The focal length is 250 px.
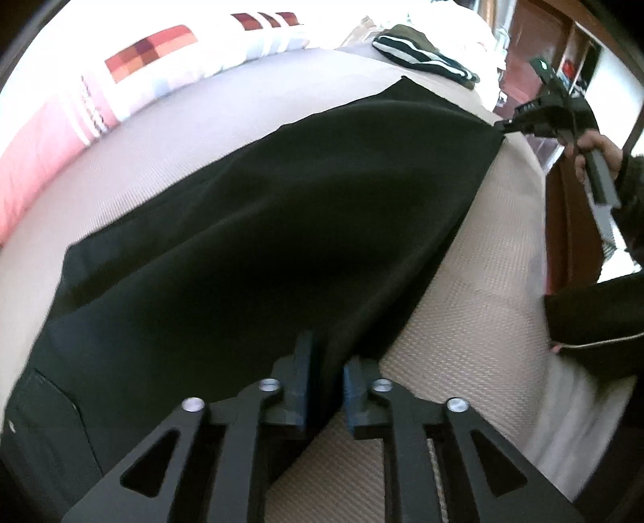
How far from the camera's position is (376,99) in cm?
28.0

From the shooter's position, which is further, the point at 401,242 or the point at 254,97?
the point at 254,97

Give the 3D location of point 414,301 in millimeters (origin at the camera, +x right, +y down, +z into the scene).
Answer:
(56, 18, 143)

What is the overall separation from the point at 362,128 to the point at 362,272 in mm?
140

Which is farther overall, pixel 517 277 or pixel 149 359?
pixel 517 277

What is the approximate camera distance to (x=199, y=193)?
170mm

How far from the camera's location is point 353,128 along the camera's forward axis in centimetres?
19.2

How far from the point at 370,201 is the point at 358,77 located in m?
0.359

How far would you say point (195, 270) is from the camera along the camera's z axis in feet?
0.402

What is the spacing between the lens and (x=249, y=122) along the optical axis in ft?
0.796

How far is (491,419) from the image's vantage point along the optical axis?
109mm

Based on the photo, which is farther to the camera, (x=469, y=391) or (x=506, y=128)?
(x=506, y=128)

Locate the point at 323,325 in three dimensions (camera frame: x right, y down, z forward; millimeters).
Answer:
(1, 28, 127)

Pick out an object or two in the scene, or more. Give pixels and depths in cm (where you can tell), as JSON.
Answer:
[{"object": "black pants", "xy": [249, 225], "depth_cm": 13.2}, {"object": "beige textured mattress", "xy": [475, 306], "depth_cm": 14.5}, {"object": "striped folded garment", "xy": [426, 54]}, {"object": "checked pillow", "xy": [169, 68]}]

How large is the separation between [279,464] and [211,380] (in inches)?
2.23

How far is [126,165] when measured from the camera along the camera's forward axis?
0.211 metres

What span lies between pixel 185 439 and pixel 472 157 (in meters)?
0.309

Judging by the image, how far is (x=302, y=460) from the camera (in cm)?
10.1
